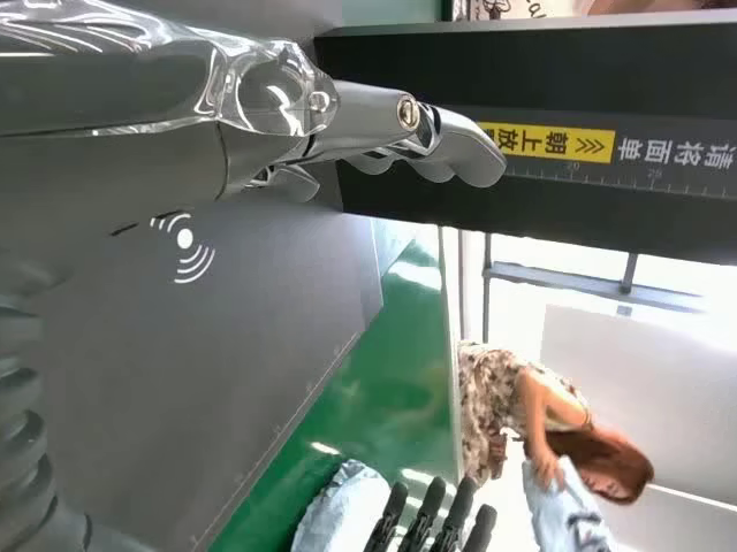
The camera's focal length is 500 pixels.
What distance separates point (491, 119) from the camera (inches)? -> 13.2 inches.
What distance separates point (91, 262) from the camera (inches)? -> 9.8 inches.
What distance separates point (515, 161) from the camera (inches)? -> 13.4 inches.
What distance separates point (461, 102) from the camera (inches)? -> 13.4 inches.
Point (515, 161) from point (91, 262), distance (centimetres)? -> 26.7 centimetres or so.
